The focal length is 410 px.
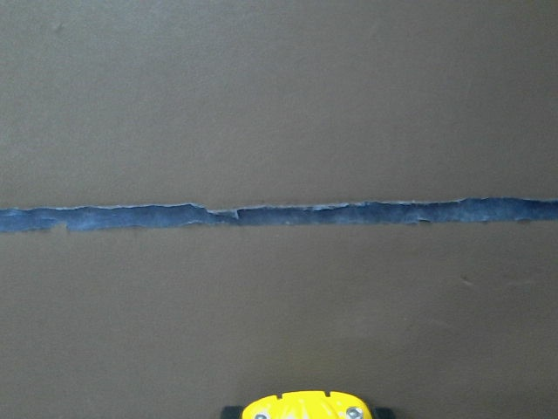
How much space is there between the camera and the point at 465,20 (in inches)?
6.78

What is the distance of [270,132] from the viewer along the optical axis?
16.5cm

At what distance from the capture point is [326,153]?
16.5cm

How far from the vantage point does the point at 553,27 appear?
6.81 inches

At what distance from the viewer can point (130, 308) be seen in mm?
156

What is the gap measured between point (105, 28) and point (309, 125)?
9.4 centimetres

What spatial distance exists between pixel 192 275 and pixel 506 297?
124 mm

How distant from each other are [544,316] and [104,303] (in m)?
0.172

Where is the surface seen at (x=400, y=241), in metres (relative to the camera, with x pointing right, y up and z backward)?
(0.048, -0.012, -0.161)

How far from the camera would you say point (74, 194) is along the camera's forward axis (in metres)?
0.161

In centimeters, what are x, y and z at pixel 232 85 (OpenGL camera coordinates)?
(-1.9, 5.2, -16.7)

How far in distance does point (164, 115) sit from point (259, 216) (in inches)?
2.22

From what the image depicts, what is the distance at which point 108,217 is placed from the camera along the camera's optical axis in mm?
160

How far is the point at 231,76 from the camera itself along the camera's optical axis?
16.8cm

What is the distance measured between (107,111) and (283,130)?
0.072 metres

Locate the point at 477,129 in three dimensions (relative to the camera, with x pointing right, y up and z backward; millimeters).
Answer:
(82, 34, -167)

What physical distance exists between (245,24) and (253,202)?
2.97 inches

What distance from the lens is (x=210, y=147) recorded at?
0.538 ft
